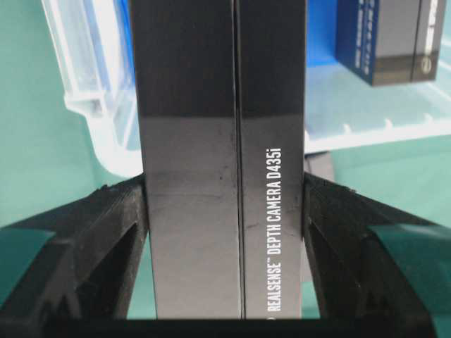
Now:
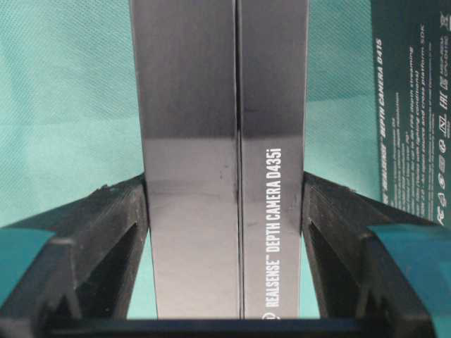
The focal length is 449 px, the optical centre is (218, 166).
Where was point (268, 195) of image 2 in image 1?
moved
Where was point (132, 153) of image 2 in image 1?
hidden
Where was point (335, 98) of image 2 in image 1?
hidden
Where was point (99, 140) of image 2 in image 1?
hidden
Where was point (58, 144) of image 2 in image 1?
hidden
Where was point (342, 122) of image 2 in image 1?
hidden
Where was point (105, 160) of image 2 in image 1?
hidden
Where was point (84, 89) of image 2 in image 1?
hidden
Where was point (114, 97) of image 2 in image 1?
hidden
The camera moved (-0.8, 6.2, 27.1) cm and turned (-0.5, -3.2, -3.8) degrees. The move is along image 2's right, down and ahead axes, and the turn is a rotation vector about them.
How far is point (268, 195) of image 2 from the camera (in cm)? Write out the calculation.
In image 1: it moved, so can't triangulate
Depth by eye ≈ 14.3 cm
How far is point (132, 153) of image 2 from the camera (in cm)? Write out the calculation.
In image 1: hidden, so can't triangulate
Depth by eye ≈ 24.9 cm
